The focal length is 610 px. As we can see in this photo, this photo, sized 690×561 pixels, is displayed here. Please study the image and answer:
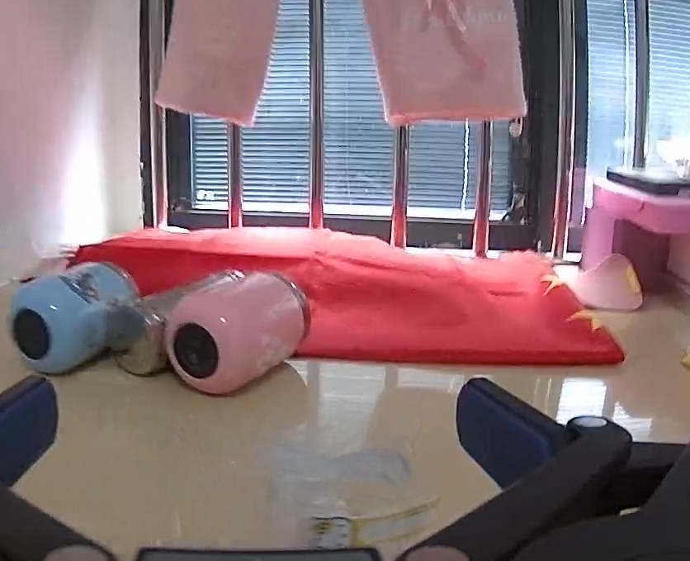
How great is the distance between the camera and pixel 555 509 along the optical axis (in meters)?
0.072

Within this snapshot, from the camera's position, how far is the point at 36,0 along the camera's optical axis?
2.451 feet

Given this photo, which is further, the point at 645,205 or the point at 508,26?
the point at 508,26

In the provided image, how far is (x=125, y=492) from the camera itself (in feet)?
1.107

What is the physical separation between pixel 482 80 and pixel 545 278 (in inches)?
10.76

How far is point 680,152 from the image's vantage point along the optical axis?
84.4 cm

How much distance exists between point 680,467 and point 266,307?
426 mm

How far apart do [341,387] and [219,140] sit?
0.667 meters

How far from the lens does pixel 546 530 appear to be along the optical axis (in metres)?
0.070

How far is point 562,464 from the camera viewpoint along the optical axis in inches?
3.28

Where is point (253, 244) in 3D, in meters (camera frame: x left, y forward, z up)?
(0.120, 0.806, 0.048)

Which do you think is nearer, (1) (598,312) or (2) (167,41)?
(1) (598,312)

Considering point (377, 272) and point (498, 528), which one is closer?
point (498, 528)

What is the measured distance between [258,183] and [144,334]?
1.803 feet

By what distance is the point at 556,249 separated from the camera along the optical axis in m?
0.944

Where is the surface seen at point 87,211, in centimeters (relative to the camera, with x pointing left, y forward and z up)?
(43.9, 98.1, 11.6)

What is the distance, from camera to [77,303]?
0.479 metres

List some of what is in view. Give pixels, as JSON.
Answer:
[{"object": "cup", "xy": [353, 492]}]
